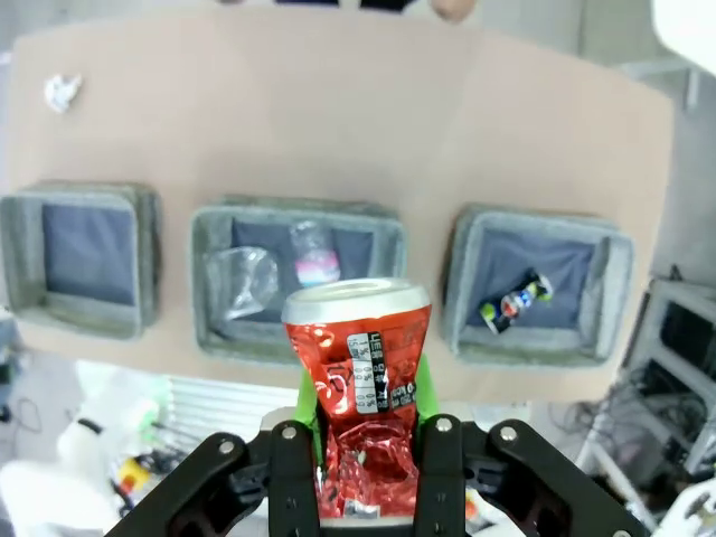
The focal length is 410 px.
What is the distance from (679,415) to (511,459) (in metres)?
1.939

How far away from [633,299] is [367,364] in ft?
2.438

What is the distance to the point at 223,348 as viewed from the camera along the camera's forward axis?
0.580m

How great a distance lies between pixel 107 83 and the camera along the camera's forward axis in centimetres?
50.5

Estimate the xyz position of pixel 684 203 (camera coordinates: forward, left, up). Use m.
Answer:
(1.468, -1.577, 0.358)

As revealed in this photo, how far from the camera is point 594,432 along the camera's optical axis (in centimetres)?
179.5

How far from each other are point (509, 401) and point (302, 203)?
1.650ft

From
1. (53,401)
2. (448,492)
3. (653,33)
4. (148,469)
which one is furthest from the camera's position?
(53,401)

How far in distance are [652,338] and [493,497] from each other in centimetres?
191.4

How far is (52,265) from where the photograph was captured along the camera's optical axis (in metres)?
0.581

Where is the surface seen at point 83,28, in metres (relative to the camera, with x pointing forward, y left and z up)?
(0.470, 0.446, 0.410)

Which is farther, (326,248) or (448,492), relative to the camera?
(326,248)

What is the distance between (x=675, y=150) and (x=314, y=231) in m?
1.831

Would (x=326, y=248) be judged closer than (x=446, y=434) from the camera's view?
No

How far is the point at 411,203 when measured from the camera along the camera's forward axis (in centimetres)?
58.0

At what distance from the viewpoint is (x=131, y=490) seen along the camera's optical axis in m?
0.823

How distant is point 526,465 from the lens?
3.43 inches

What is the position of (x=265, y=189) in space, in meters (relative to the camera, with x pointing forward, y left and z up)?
(0.568, 0.127, 0.126)

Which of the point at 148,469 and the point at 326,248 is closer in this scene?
the point at 326,248

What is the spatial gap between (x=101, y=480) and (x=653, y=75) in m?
2.290

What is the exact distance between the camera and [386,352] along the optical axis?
4.45 inches

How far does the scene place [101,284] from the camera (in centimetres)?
59.5

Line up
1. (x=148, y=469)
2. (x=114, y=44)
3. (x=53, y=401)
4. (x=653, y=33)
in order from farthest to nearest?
1. (x=53, y=401)
2. (x=653, y=33)
3. (x=148, y=469)
4. (x=114, y=44)
